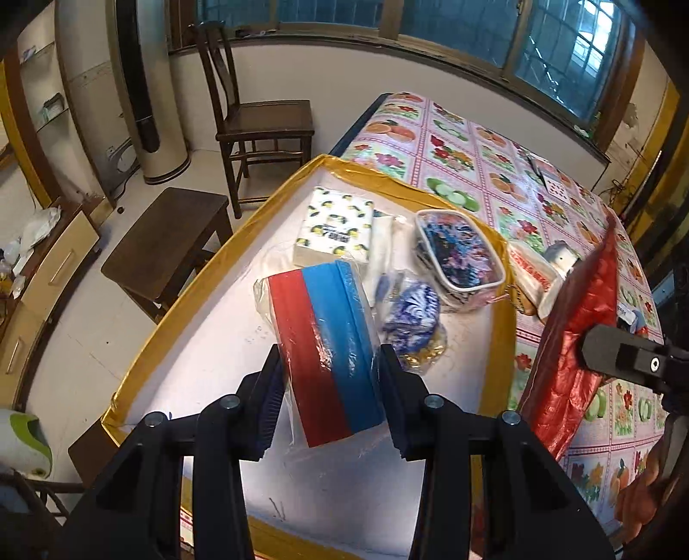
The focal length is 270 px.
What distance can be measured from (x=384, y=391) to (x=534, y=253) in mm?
270

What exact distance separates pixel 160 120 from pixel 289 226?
5.367 ft

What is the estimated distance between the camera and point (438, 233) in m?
0.222

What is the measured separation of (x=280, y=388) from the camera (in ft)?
0.333

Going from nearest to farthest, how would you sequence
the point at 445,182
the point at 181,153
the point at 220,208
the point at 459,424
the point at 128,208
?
the point at 459,424 → the point at 445,182 → the point at 220,208 → the point at 128,208 → the point at 181,153

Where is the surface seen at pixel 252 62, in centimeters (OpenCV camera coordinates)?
(-44.1, -123.3, 105.8)

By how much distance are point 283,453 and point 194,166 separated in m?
1.939

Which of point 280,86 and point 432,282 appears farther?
point 280,86

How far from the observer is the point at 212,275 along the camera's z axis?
0.177 m

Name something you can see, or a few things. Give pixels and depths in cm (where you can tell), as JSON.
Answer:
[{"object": "white tissue pack", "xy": [334, 226], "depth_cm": 19.2}, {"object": "clear zip pouch", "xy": [459, 259]}, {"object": "red-and-blue sponge pack", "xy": [325, 345], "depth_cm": 11.3}, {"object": "wooden chair", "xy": [259, 116], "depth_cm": 101.5}, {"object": "low stool", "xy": [168, 241], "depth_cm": 59.5}, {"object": "yellow-rimmed tray", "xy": [502, 345], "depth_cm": 18.3}]

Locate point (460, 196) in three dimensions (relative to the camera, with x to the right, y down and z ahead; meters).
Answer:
(0.185, -0.123, 0.333)

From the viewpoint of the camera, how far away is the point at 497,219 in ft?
1.048

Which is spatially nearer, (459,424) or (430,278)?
(459,424)

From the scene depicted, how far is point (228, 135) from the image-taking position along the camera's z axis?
0.906 metres

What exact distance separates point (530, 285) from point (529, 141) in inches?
51.10

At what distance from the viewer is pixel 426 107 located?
49.5 cm

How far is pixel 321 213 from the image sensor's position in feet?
0.648

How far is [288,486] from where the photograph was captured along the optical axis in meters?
0.132
